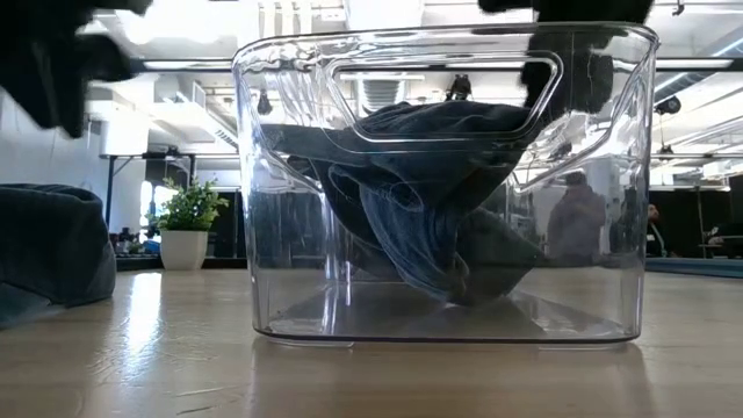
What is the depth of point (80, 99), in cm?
29.9
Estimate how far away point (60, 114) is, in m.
0.291
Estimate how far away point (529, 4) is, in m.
0.277
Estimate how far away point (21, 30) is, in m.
0.250
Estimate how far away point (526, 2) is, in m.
0.277
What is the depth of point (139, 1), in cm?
30.0
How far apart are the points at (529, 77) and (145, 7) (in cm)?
32.3
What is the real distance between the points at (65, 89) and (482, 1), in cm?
32.7
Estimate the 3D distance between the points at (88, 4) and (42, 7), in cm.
6.2
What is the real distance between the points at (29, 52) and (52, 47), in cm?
6.0
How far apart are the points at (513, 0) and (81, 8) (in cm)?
33.7
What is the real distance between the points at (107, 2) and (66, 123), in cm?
10.1
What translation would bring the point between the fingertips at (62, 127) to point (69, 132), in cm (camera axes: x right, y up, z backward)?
-0.3, -0.2, -1.1
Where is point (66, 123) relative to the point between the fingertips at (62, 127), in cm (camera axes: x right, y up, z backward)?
-0.5, 0.5, -1.1
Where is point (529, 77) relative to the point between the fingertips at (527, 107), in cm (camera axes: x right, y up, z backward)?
-0.7, 1.1, 2.1
